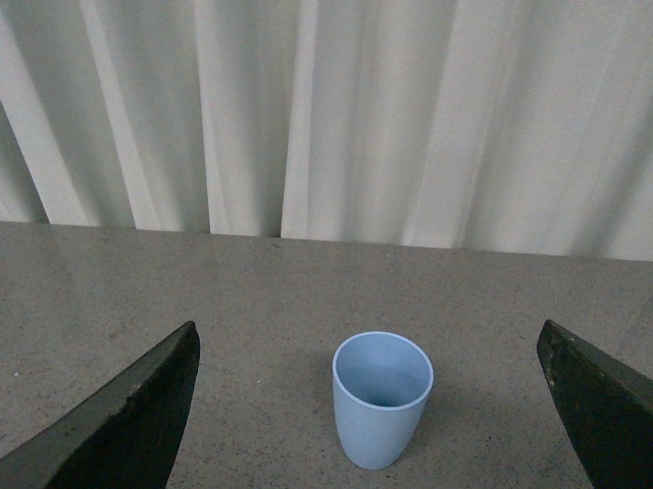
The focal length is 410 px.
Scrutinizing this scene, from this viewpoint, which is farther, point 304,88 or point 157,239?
point 157,239

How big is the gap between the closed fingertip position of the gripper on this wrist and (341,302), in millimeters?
456

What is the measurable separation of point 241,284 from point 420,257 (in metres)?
0.287

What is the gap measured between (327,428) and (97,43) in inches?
21.53

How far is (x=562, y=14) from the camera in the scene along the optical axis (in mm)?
484

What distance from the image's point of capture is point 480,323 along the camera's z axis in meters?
0.523

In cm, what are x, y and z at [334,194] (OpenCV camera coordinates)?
(1.3, -8.9, 64.7)

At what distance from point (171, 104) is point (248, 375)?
0.418 m

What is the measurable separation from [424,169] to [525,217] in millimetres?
184

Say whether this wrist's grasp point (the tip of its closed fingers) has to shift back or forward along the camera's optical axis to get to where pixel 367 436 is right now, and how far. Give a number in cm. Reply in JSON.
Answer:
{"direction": "forward", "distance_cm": 21.7}

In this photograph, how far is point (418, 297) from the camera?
1.857 ft

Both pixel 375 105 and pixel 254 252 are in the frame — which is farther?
pixel 254 252

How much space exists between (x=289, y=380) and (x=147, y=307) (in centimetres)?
22.7

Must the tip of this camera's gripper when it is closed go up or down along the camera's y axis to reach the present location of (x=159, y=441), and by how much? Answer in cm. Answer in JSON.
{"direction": "down", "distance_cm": 1.7}

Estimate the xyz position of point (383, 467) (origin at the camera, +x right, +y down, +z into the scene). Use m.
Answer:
(0.050, 0.189, 0.353)

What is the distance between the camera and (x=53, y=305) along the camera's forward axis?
534mm

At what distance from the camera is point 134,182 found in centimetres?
65.0

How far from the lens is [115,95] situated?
1.831 ft

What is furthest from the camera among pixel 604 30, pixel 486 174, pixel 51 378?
pixel 486 174

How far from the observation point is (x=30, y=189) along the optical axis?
71.4cm

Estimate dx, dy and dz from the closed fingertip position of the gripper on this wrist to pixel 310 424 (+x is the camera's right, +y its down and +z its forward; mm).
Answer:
(-24, 147, 292)

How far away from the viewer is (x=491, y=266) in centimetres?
64.0

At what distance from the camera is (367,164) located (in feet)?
2.069

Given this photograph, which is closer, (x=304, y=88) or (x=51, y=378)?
(x=51, y=378)

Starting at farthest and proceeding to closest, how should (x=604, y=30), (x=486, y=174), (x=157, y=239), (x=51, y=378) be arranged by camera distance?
1. (x=157, y=239)
2. (x=486, y=174)
3. (x=604, y=30)
4. (x=51, y=378)

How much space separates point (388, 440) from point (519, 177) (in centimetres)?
45.5

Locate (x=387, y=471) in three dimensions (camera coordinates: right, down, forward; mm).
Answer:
(54, 195, 357)
